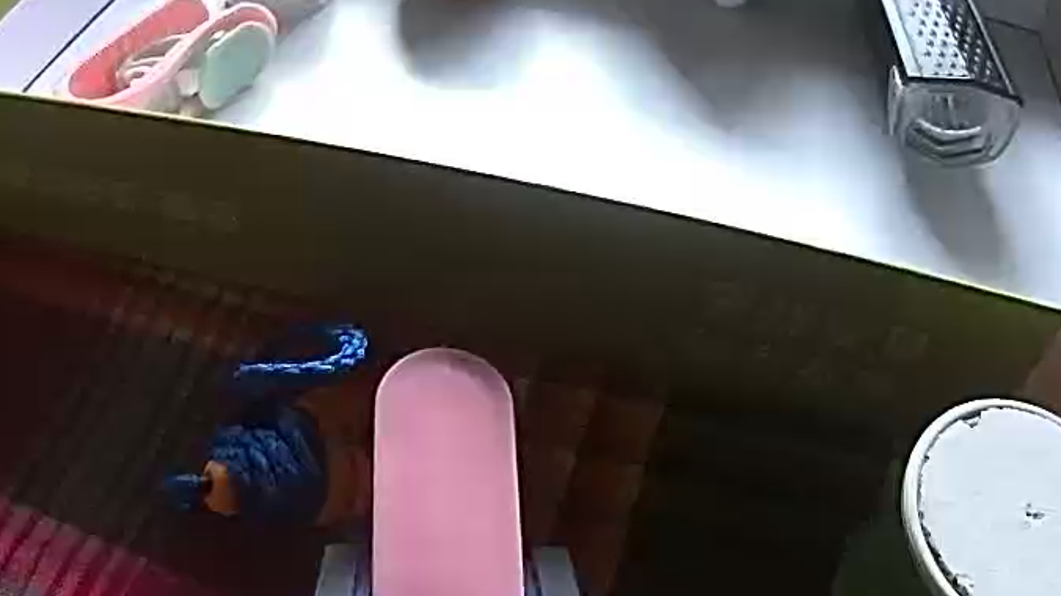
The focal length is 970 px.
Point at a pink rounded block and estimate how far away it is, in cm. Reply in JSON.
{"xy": [444, 432], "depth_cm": 11.8}
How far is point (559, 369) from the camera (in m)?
0.149
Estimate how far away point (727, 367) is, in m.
0.139
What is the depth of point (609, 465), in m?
0.140
